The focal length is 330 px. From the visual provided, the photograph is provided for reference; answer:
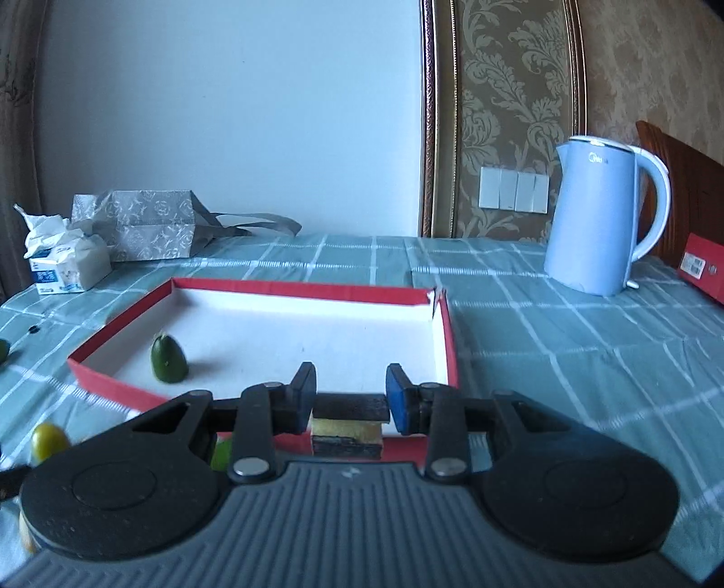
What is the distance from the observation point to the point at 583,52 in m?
0.504

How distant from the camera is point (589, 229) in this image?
39.8 cm

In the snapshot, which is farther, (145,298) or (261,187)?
(261,187)

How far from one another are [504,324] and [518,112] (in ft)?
1.740

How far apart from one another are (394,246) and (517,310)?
0.274m

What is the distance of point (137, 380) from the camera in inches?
9.80

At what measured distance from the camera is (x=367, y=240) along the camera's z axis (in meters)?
0.620

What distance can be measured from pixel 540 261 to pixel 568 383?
1.122 ft

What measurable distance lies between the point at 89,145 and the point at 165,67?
35.1cm

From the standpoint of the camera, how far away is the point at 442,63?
0.561 m

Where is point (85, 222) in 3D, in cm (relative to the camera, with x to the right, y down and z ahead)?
(-45.9, -11.5, 44.9)

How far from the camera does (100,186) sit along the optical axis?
2.566 feet

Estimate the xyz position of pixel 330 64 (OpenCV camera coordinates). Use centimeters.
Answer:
(-4.1, -50.2, 64.0)

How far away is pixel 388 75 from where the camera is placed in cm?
64.0

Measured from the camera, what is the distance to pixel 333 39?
24.15 inches

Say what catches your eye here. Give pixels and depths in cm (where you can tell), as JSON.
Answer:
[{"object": "red box", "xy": [702, 272]}, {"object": "blue kettle", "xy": [602, 217], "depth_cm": 38.2}]

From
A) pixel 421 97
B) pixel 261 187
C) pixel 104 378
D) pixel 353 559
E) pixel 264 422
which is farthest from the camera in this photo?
pixel 261 187

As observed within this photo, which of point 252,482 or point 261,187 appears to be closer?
point 252,482
